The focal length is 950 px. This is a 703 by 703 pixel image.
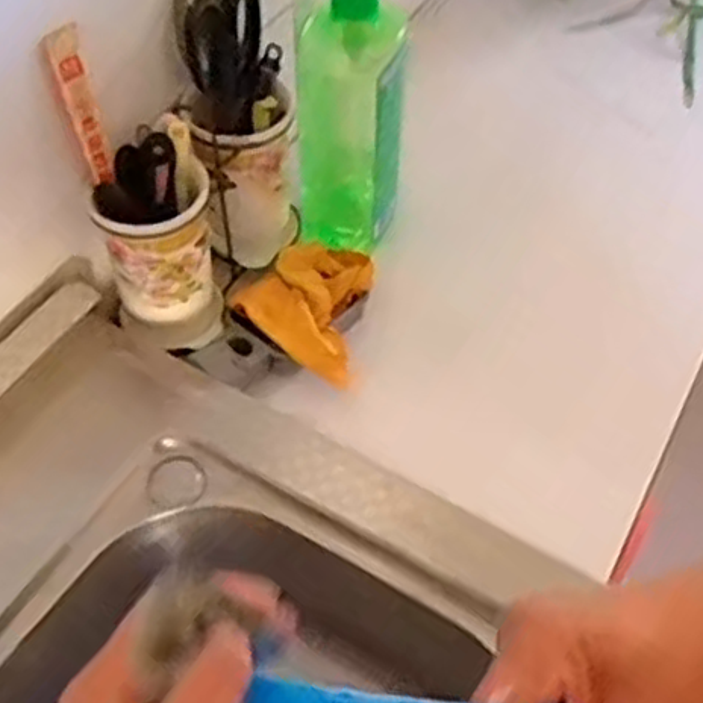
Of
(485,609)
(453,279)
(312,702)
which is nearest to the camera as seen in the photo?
(312,702)

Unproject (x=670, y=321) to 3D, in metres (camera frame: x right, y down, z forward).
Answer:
(0.400, -0.037, 1.186)

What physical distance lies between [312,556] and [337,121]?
339 millimetres

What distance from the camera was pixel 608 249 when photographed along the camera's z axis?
115.3cm

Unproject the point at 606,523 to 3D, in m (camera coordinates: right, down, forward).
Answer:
(0.349, 0.235, 1.306)

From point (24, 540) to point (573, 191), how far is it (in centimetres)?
74.7

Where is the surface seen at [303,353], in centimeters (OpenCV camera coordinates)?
(-3.6, 0.2, 71.9)

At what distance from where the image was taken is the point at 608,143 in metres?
1.058

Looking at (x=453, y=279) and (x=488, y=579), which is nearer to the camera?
(x=488, y=579)

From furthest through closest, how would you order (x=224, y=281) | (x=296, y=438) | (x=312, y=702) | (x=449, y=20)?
(x=449, y=20)
(x=224, y=281)
(x=296, y=438)
(x=312, y=702)

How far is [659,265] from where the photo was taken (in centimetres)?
113.9

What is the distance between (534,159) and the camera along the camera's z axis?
1113 mm

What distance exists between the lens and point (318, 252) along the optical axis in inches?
30.94

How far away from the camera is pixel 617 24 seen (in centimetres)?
105.5

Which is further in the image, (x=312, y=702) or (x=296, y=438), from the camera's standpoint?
(x=296, y=438)

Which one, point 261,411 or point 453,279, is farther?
point 453,279

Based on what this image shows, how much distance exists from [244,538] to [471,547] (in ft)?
0.486

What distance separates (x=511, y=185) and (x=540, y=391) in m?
0.295

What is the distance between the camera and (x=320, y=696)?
0.314m

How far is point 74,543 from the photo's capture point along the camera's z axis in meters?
0.648

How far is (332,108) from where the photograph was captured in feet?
2.424

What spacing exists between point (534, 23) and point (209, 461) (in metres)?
0.660

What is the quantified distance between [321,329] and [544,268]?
543 mm
